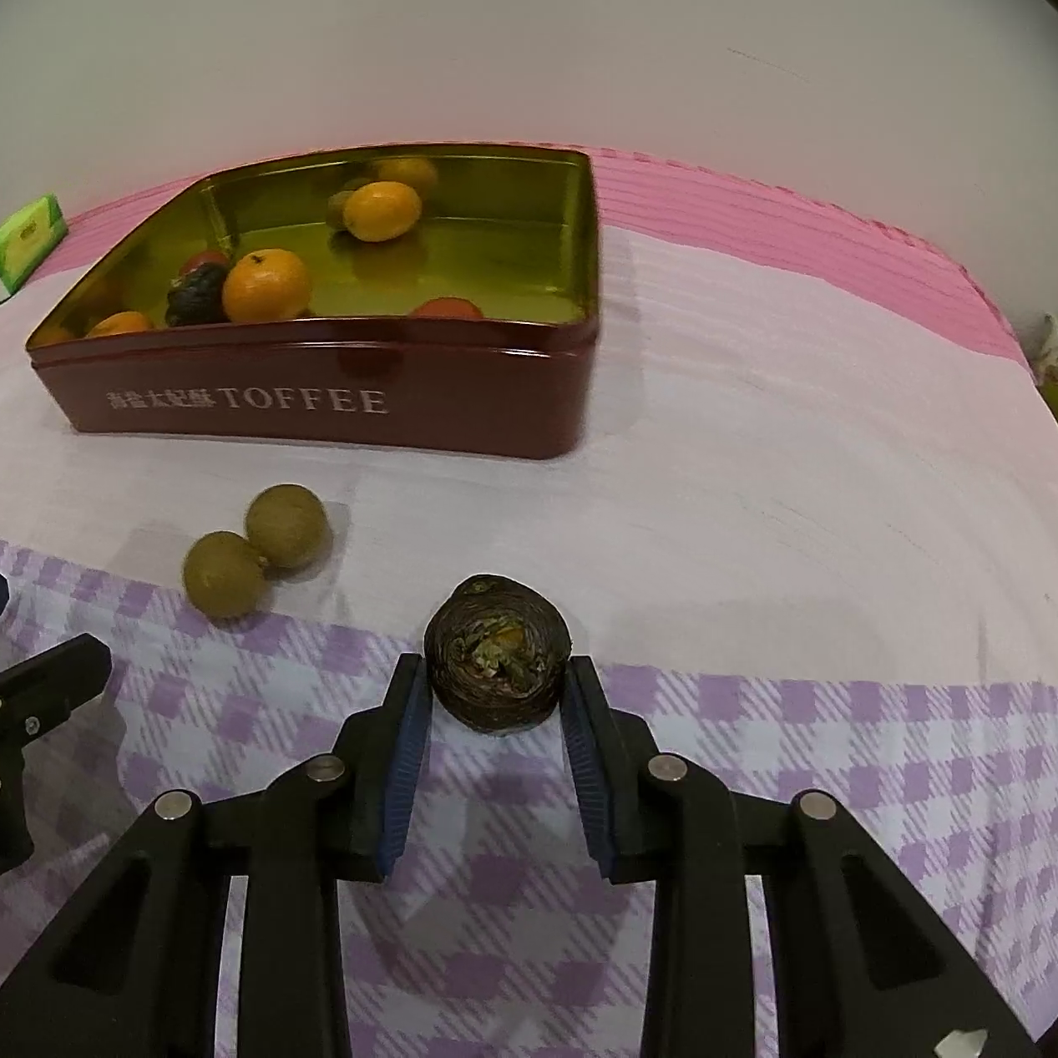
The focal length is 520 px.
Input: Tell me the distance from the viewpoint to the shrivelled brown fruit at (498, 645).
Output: approx. 11 centimeters
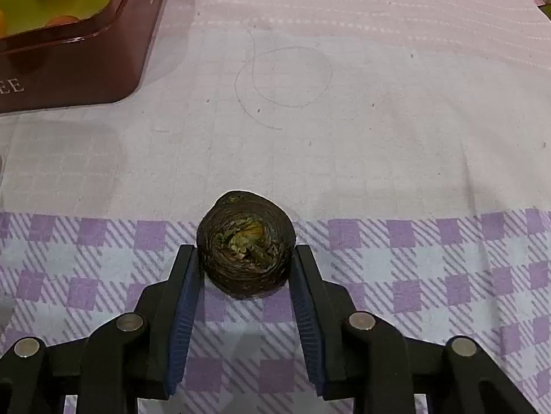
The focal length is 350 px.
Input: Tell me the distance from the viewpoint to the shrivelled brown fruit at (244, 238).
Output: approx. 11 centimeters
